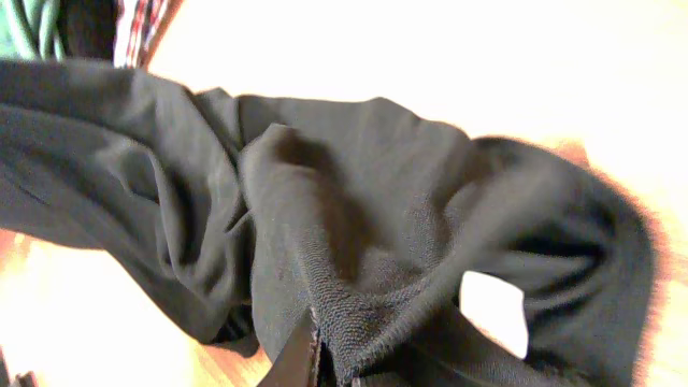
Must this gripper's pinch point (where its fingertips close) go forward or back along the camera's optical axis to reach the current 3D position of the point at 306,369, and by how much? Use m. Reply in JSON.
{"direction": "back", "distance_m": 0.035}

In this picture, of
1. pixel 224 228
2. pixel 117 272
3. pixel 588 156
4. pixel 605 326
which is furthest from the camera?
pixel 117 272

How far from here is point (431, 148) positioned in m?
0.22

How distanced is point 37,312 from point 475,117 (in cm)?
71.4

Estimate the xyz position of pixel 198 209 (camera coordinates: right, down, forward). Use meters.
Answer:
(-0.117, 0.014, 0.286)

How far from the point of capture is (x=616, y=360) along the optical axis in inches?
6.53

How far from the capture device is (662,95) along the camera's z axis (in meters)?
0.18

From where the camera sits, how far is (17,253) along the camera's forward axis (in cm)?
66.6

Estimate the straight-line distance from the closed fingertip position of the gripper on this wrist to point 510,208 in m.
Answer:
0.13

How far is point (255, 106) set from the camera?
0.32m

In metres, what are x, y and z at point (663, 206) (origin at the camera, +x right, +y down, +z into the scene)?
(0.161, 0.007, 0.172)

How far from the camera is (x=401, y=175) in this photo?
0.731 ft

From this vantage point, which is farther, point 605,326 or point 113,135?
point 113,135

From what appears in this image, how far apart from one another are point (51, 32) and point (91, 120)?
1.038 feet

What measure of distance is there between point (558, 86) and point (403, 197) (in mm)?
114

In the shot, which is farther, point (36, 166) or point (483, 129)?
point (36, 166)

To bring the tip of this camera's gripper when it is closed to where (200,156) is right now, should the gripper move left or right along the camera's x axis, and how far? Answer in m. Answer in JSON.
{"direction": "left", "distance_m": 0.116}

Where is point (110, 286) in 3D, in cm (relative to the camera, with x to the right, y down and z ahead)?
(-30.0, 12.2, 45.0)

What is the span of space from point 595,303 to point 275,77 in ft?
1.02

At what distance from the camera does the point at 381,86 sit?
0.28 metres

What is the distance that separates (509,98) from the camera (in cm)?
22.3

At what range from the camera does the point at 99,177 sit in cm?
28.9

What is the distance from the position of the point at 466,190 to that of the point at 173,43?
46.3cm

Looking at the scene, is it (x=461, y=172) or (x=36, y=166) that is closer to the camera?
(x=461, y=172)

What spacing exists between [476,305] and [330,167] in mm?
129

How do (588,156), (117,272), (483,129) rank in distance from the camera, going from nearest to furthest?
(588,156) < (483,129) < (117,272)

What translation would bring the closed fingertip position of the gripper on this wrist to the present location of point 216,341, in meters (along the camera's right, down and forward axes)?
(-0.108, 0.095, 0.207)
